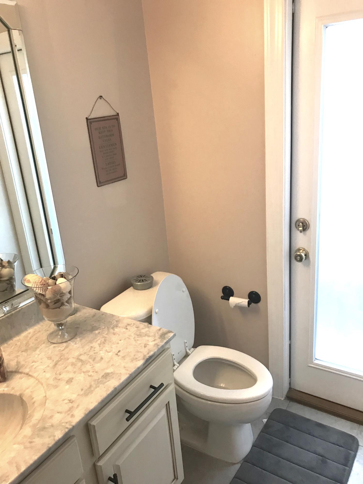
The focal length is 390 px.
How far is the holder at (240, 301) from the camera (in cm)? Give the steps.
Endpoints: (221, 295), (260, 302)
Actual size ~ 20.7 cm
Apparent size = sqrt((260 - 221)**2 + (302 - 295)**2) = 40 px
Depth = focal length * actual size / apparent size = 390 * 20.7 / 40 = 201.8 cm
